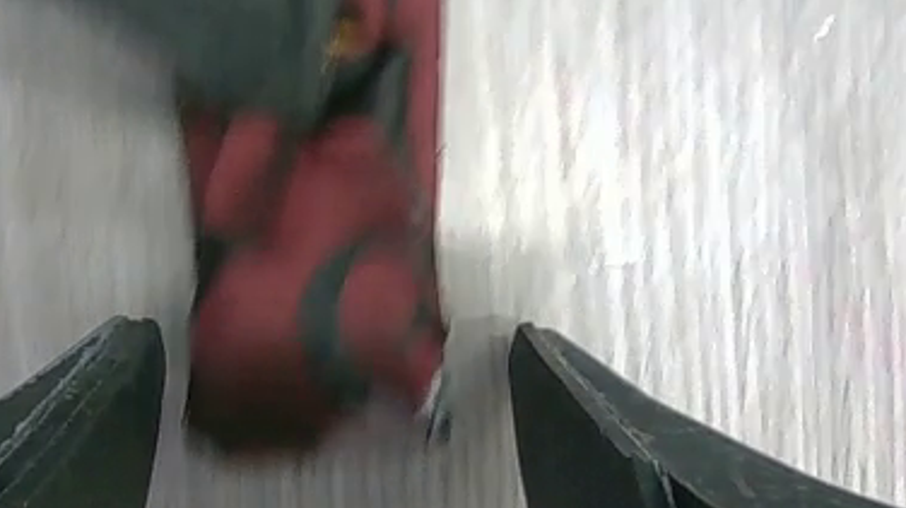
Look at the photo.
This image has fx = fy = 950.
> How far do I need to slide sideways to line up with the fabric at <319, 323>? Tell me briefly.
0.2 centimetres left.
